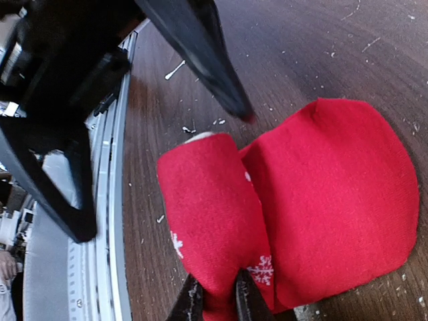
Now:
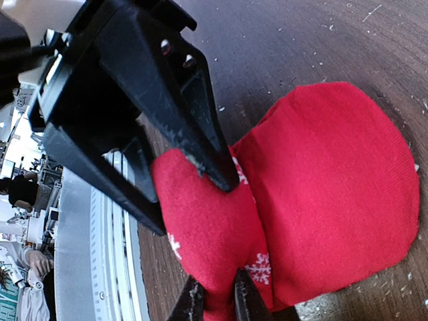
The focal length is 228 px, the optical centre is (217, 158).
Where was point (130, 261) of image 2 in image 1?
[113, 270]
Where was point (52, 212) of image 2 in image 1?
[27, 214]
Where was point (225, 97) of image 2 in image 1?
[224, 111]
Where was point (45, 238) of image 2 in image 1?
[17, 240]
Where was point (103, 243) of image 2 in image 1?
[84, 249]
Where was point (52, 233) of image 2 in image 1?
[25, 235]
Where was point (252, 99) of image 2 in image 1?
[254, 115]
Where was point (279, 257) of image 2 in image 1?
[282, 262]
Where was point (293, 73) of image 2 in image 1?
[295, 93]
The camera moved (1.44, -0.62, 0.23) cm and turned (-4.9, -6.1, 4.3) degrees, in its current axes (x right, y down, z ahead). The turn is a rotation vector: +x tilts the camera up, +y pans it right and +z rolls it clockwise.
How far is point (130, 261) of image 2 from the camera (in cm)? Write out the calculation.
In image 1: (113, 270)
Lens distortion: too large to triangulate
Depth by eye: about 18.4 cm
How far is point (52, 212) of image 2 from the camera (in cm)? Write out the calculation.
In image 1: (27, 214)
Lens distortion: too large to triangulate
Depth by eye: about 54.1 cm
